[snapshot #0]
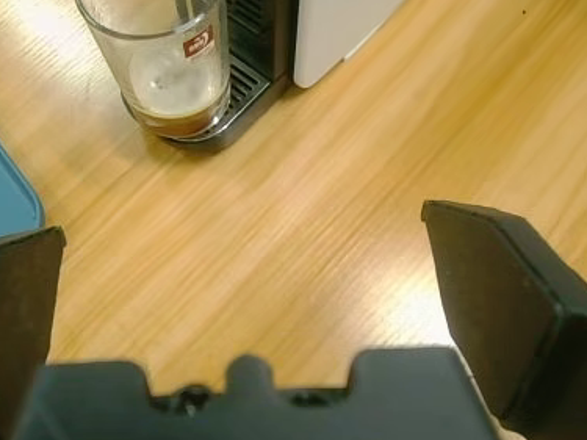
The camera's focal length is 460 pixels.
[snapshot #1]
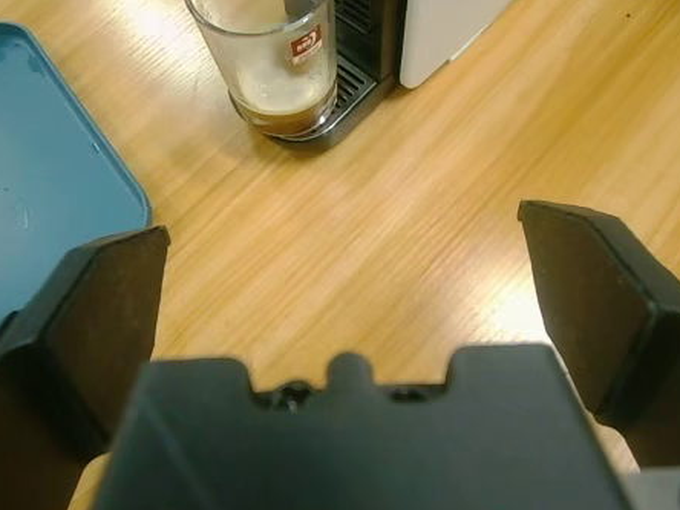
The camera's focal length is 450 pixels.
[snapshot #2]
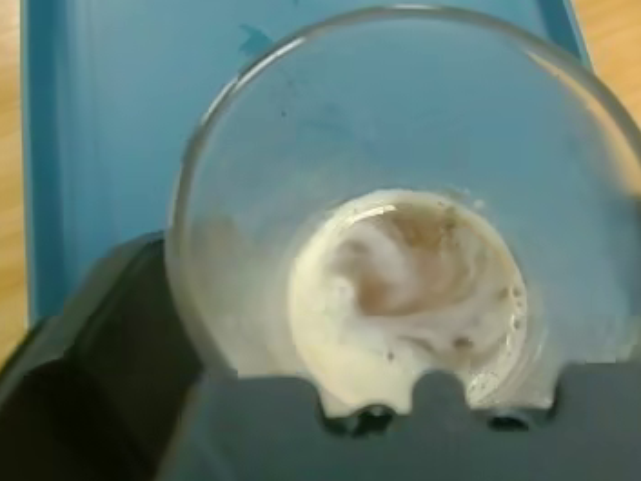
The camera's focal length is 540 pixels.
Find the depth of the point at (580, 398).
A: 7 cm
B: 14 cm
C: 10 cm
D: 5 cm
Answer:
D
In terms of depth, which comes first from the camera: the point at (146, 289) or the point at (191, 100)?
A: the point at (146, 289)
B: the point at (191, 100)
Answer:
A
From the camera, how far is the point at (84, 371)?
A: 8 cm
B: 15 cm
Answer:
A
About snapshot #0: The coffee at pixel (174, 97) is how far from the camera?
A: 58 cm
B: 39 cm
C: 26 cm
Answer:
C
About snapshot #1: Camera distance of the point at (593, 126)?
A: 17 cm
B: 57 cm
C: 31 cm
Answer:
C
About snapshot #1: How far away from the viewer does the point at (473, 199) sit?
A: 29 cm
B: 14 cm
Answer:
A
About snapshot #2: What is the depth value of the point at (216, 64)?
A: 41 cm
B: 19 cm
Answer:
B
